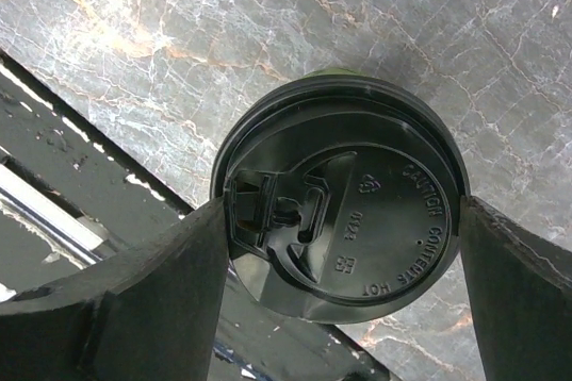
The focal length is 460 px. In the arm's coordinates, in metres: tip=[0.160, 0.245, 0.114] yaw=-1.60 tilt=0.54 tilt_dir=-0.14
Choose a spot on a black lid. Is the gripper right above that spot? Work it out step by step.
Black lid: pixel (341, 183)
Where the gripper would land: (345, 207)
Error right in the picture ≈ -0.001 m
Error up in the picture ≈ 0.009 m
Picture right, in the arm's axes = (cos(yaw), sin(yaw)) = (cos(-1.60), sin(-1.60)) = (-0.029, -1.000)
Picture up, in the arm's axes = (-sin(yaw), cos(yaw)) = (1.000, -0.029)
Move = error right * picture right + error up * picture up = -0.001 * (-0.029, -1.000) + 0.009 * (1.000, -0.029) = (0.009, 0.001) m
New position = tip + move = (0.160, 0.245) + (0.009, 0.001) = (0.169, 0.246) m
Distance to move = sqrt(0.009^2 + 0.001^2) = 0.009 m
Lined up (within 0.02 m)? 0.009 < 0.02, so yes
